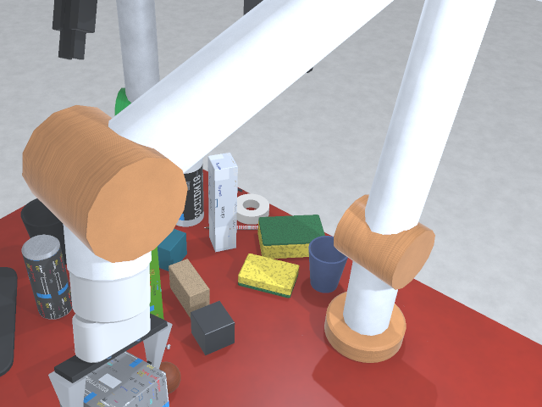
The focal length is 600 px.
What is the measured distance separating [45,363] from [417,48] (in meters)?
0.66

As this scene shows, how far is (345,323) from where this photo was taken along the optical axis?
2.954 ft

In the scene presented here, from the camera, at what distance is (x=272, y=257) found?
1045 mm

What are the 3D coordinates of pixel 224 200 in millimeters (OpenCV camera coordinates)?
(-76, -5, 990)

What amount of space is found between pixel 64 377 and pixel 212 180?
51.9 cm

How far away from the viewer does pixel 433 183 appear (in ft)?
9.19

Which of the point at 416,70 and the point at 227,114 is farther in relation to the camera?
the point at 416,70

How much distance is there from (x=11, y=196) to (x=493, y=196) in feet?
6.98

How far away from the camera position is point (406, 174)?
2.369 feet

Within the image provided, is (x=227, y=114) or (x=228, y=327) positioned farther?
(x=228, y=327)

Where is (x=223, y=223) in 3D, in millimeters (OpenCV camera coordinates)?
(-80, 34, 1020)

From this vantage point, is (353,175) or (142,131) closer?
(142,131)

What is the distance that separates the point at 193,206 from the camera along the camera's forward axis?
3.544ft

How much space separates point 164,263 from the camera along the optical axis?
1.00 meters

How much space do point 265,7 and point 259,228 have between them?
610 millimetres

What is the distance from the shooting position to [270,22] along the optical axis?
483 mm

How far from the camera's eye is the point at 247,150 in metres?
2.94

